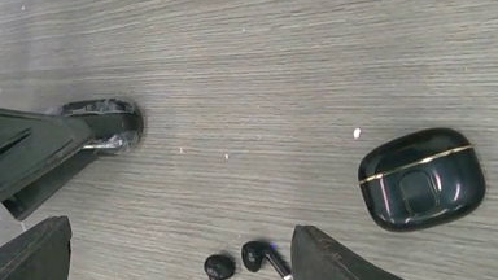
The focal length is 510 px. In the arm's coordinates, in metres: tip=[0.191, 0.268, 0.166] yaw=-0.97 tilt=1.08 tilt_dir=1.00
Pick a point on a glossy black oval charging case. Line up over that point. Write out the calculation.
Glossy black oval charging case: at (420, 179)
Where the gripper would land: (349, 229)
Offset right in the image ≈ 0.040 m
Offset up in the image ≈ 0.023 m
Image right, in the arm's axes = (cos(yaw), sin(yaw)) = (cos(-0.97), sin(-0.97)) = (0.565, -0.825)
Image up, in the arm's axes = (-sin(yaw), cos(yaw)) = (0.825, 0.565)
Move = offset right * image right + offset up * image up = 0.040 * (0.565, -0.825) + 0.023 * (0.825, 0.565) = (0.042, -0.020) m
Goal = tip + move = (0.191, 0.268) + (0.042, -0.020) = (0.233, 0.248) m
Distance to move = sqrt(0.042^2 + (-0.020)^2) = 0.047 m
Lined up before moving (within 0.02 m)? 0.047 >= 0.02, so no
